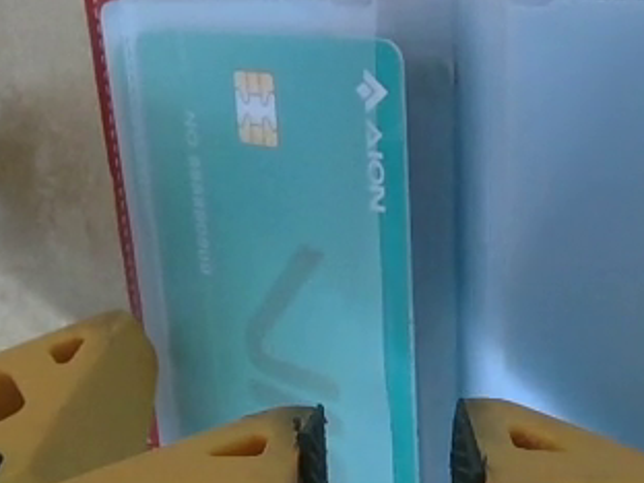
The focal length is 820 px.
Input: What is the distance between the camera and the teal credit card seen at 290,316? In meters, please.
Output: 0.128 m
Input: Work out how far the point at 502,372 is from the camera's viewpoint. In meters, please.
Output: 0.111 m
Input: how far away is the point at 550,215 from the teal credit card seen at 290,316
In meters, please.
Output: 0.046 m
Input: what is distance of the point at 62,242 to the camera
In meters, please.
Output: 0.199 m
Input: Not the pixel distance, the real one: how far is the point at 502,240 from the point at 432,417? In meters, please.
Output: 0.030 m
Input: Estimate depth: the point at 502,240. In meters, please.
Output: 0.105 m
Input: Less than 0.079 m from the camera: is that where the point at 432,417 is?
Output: No
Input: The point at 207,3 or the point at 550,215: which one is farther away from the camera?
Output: The point at 207,3
